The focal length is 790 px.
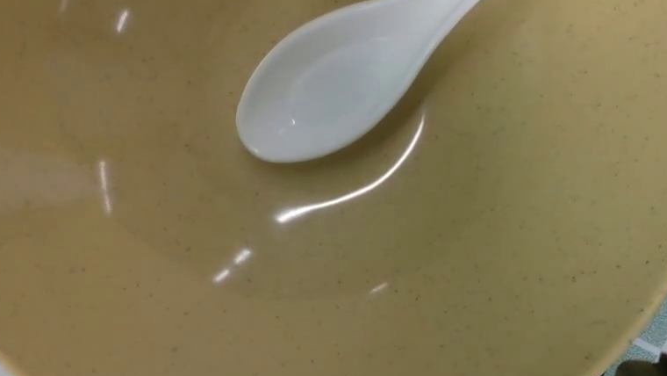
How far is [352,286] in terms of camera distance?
0.873ft

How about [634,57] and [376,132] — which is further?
[376,132]

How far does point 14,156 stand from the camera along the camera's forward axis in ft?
0.775

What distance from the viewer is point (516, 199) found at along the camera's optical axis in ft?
0.820

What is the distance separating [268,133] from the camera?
0.275m

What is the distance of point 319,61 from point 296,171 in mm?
40

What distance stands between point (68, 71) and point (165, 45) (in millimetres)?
34

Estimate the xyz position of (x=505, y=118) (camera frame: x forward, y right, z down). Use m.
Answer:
(0.258, 0.057, -0.023)

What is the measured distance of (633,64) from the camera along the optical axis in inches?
8.68

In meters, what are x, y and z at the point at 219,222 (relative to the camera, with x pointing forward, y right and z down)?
(0.274, -0.039, 0.012)

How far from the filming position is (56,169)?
0.245 meters

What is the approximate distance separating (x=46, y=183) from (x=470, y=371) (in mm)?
136

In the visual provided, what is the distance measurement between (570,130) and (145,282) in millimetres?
139

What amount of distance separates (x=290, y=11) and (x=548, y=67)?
0.092 metres

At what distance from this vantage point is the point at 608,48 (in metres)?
0.227

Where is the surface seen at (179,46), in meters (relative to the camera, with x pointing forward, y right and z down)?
(0.273, -0.052, -0.048)

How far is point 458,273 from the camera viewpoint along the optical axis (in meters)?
0.253

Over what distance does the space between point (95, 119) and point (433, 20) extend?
4.37 inches

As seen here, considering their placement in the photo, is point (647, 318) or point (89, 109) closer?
point (647, 318)

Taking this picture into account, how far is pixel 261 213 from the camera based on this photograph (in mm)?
280

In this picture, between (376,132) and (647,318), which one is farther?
(376,132)
